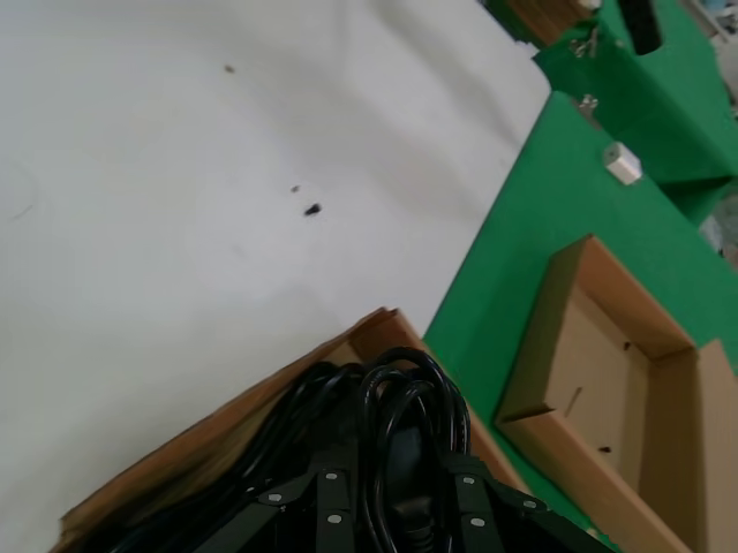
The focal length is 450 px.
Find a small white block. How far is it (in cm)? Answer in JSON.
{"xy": [620, 161], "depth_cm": 69.3}
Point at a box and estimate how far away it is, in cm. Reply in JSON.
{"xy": [616, 408], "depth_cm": 44.2}
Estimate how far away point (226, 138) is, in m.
0.329
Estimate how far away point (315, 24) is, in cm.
45.0
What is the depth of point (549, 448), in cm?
33.0
